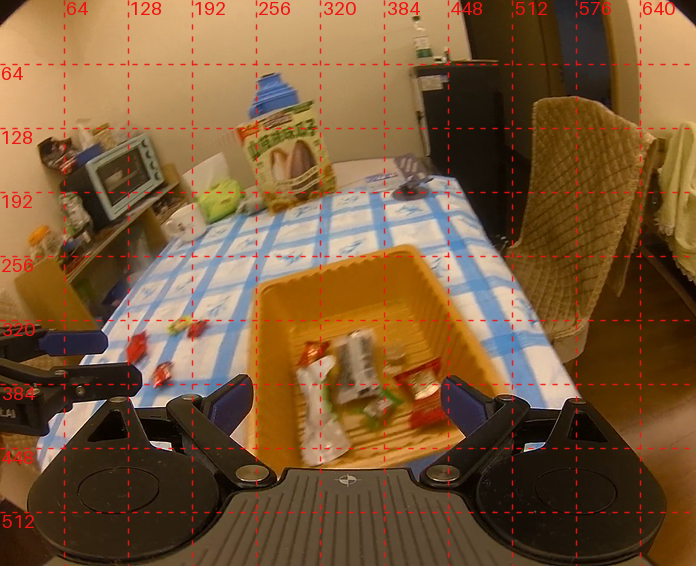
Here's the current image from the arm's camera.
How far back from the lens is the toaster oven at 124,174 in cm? about 115.8 cm
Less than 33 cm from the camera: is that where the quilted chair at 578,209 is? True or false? false
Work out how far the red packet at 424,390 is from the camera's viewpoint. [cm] about 28.4 cm
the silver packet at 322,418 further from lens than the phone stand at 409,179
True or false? false
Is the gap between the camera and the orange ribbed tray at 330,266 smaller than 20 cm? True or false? false
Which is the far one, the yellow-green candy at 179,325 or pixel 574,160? pixel 574,160
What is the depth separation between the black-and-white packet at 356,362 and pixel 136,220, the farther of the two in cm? about 92.1 cm
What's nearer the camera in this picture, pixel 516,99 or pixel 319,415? pixel 319,415
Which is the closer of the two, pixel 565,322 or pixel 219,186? pixel 565,322
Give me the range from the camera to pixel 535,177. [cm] about 81.5 cm
